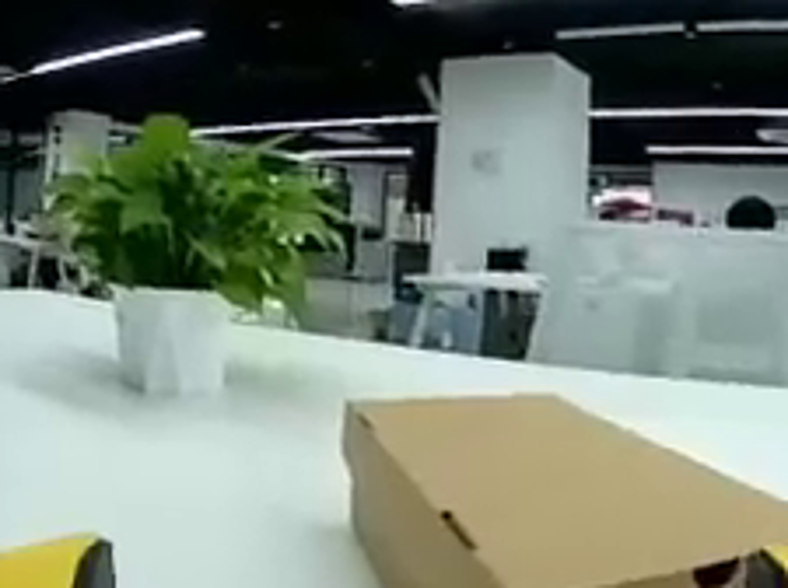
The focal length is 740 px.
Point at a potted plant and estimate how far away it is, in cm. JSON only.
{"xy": [176, 257], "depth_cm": 81.4}
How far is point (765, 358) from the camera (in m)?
1.061
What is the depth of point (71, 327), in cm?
127.4
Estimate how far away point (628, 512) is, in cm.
28.7
